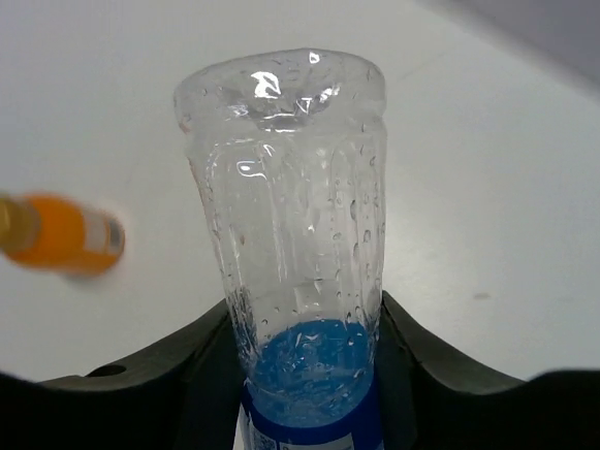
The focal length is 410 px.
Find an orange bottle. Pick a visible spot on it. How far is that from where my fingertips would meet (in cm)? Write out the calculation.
Where the fingertips would meet: pixel (313, 298), depth ≈ 14.9 cm
Orange bottle: pixel (49, 232), depth ≈ 30.9 cm
Ahead = object depth - fingertip depth = 30.9 - 14.9 = 16.0 cm
Right of the fingertips ≈ -21.1 cm
Down from the fingertips ≈ -3.3 cm
Distance = sqrt(ahead^2 + right^2 + down^2) = sqrt(16.0^2 + (-21.1)^2 + (-3.3)^2) = 26.7 cm
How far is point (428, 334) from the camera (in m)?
0.10
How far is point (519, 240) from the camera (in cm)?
38.3
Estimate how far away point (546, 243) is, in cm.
38.2
